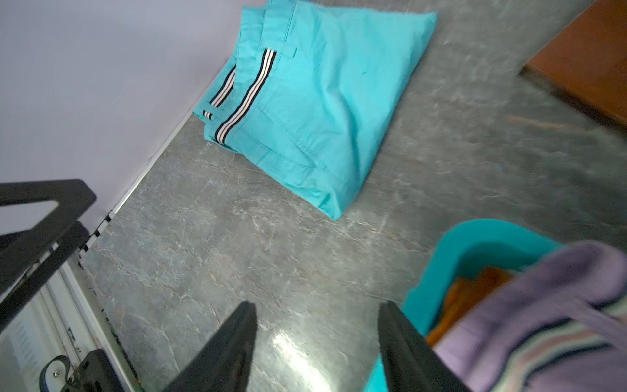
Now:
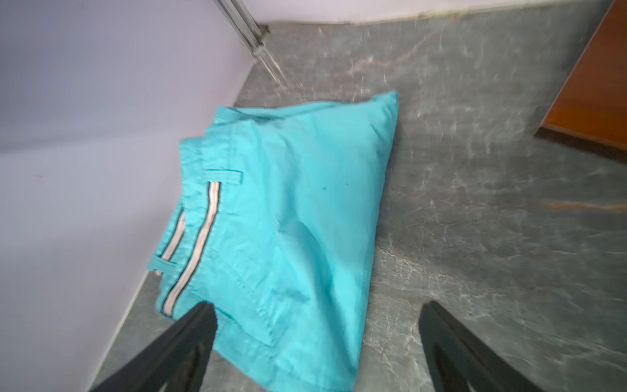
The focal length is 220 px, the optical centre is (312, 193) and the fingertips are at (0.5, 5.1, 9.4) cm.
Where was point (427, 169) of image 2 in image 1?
[440, 82]
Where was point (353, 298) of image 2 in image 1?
[370, 145]
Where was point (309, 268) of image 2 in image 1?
[345, 117]
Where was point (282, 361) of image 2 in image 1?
[319, 162]
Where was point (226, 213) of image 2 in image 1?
[276, 78]
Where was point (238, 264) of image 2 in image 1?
[283, 115]
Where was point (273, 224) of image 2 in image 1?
[321, 88]
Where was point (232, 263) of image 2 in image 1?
[278, 114]
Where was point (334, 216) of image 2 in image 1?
[368, 92]
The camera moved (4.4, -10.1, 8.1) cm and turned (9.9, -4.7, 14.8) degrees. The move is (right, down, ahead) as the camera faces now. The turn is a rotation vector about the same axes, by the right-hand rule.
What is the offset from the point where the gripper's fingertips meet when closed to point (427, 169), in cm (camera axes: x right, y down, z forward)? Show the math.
Match in image 1: (440, 82)
Lens distortion: small, but non-square pixels can throw off triangulation
Estimated depth ~ 20.4 cm
Right of the camera = (x - centre x) * depth / focal length = (427 - 312) * 20.4 / 220 = 10.7 cm
Down from the camera = (y - centre y) * depth / focal length = (169 - 193) * 20.4 / 220 = -2.2 cm
From the fingertips = (right, down, depth) - fingertips = (10.7, -2.2, 20.4) - (0.5, 5.1, 9.4) = (10.2, -7.3, 11.0) cm
Between the fingers? no
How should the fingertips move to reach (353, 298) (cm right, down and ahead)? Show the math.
Match in image 1: (370, 145)
Lens distortion: small, but non-square pixels can throw off triangulation
Estimated depth ~ 15.5 cm
Right of the camera ~ 2.9 cm
Down from the camera ~ 6.9 cm
From the fingertips = (right, down, depth) - fingertips = (2.9, 6.9, 15.5) - (0.5, 5.1, 9.4) = (2.4, 1.8, 6.1) cm
Between the fingers? no
